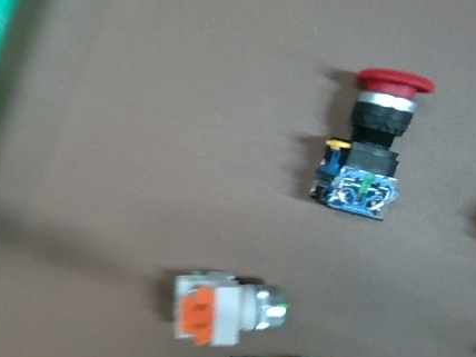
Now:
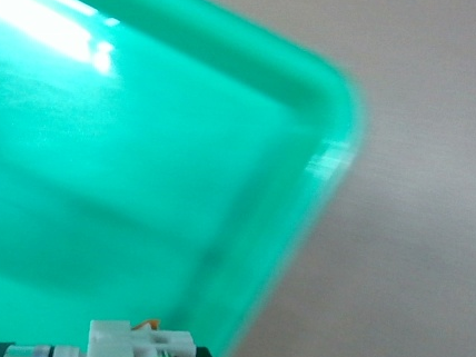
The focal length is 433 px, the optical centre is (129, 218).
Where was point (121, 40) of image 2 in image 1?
out of view
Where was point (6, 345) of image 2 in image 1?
on the gripper
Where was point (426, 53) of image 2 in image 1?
out of view
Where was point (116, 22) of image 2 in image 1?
out of view
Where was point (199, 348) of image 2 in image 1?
on the gripper
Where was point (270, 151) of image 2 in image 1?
out of view
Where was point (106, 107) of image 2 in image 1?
out of view
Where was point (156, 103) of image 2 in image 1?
out of view
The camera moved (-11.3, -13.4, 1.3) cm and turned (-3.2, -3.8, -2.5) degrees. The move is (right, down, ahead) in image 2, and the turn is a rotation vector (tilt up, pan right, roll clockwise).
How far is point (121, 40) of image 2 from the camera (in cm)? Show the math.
In image 1: out of view, so can't triangulate
Depth by eye ≈ 21.0 cm
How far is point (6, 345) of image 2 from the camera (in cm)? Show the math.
In image 1: it moves with the camera, so can't triangulate
Depth by eye ≈ 15.3 cm
